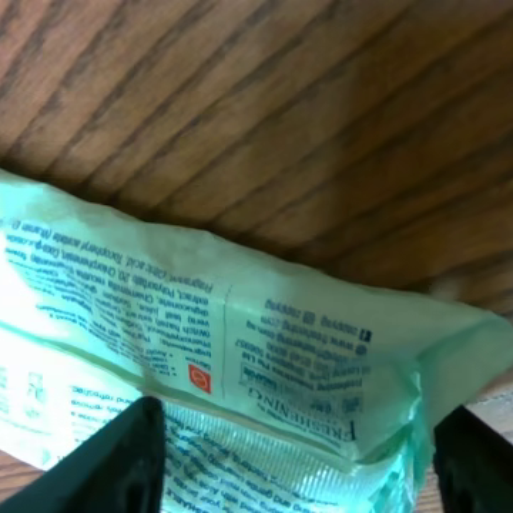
How far left or right of the fingertips is the green packet?
Options: right by 46 millimeters | left by 46 millimeters
left by 46 millimeters
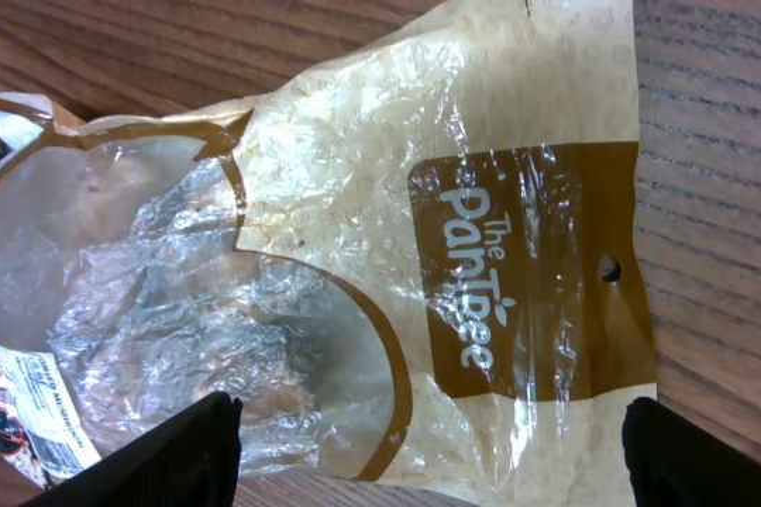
How far left or right of the fingertips is the brown snack bag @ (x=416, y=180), in millimetres?
Left by 7 millimeters.
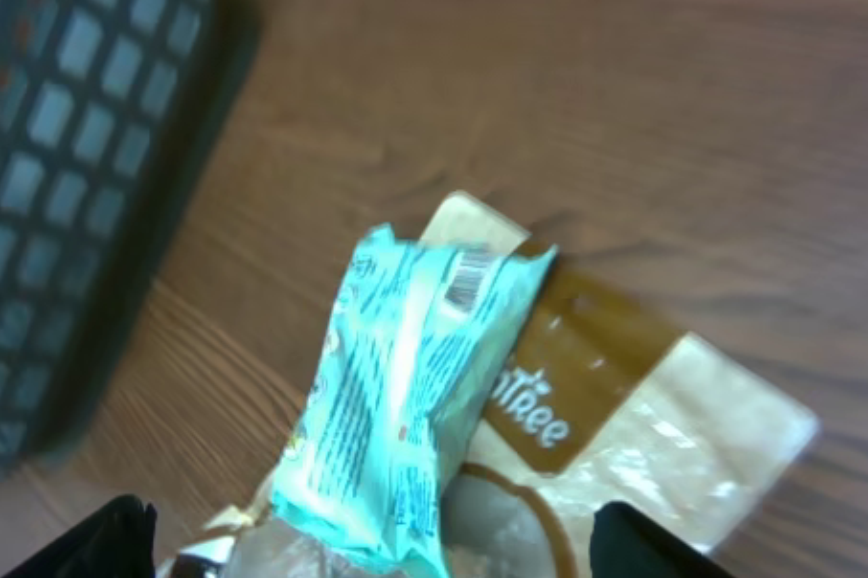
How far left or right of the fingertips is the dark basket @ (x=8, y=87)?
Options: left by 173 millimeters | right by 173 millimeters
left by 173 millimeters
